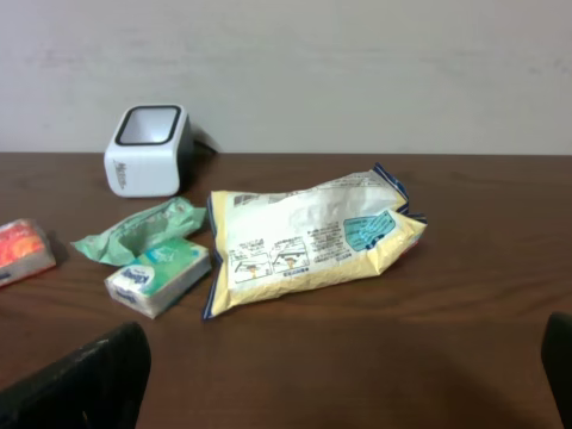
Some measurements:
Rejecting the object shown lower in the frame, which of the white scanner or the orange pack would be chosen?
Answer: the white scanner
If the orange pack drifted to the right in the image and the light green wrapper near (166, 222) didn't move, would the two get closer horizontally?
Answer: yes
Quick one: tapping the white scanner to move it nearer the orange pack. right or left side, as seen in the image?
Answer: right
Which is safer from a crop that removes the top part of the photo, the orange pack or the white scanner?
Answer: the orange pack
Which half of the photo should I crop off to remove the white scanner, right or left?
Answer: left
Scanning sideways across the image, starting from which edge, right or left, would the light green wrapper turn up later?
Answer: right
